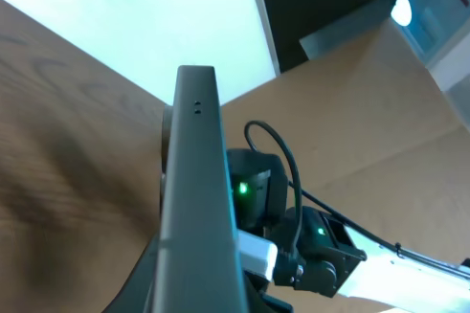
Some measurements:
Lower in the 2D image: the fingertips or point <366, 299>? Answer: Point <366, 299>.
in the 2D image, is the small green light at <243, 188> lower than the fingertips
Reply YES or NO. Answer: NO.
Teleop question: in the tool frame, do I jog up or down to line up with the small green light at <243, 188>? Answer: Down.
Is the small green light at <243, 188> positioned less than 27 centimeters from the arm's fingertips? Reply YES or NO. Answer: YES.
